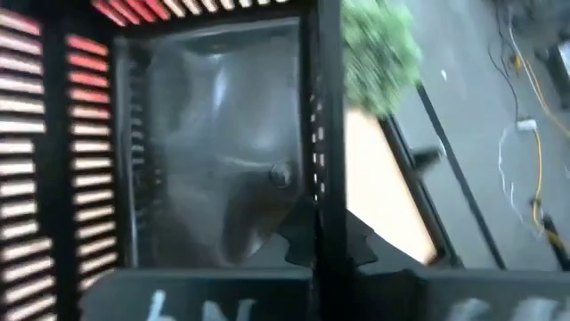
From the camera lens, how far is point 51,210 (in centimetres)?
14.8

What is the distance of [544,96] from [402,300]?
109.08 inches

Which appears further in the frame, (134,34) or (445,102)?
(445,102)

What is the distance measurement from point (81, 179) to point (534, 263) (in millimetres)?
2669

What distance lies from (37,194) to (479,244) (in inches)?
88.02

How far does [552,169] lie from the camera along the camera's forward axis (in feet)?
7.116

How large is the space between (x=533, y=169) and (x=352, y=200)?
237.2 centimetres

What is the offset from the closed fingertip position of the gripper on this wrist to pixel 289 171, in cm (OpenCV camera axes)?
(-0.8, -1.2, 6.8)

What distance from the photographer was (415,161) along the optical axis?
491mm

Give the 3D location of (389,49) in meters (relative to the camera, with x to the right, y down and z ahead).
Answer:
(0.134, -0.146, 0.373)

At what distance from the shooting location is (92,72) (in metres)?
0.175

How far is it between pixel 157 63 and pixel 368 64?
281 millimetres

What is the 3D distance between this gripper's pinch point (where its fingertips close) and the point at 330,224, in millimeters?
42

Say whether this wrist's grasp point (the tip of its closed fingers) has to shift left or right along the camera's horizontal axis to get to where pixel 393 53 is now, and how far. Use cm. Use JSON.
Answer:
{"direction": "right", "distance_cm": 12.8}

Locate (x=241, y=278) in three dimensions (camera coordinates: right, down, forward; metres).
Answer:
(-0.005, 0.014, 0.034)

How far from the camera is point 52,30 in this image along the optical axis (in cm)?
15.2

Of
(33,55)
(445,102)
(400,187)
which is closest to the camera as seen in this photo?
(33,55)

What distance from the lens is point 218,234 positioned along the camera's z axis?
0.182m

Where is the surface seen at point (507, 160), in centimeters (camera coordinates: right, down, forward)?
(154.4, -1.2, 199.6)

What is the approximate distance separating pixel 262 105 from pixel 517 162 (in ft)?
8.224

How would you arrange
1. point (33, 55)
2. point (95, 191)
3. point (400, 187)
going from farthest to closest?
point (400, 187), point (95, 191), point (33, 55)

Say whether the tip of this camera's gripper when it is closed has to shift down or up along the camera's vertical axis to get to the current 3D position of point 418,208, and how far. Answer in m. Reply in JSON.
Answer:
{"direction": "down", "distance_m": 0.063}

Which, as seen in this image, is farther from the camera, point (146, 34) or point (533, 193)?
point (533, 193)

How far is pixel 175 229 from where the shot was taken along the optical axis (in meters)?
0.188

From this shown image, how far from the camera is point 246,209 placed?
180mm

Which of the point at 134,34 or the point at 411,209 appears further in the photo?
the point at 411,209

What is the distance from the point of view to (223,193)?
0.184 metres
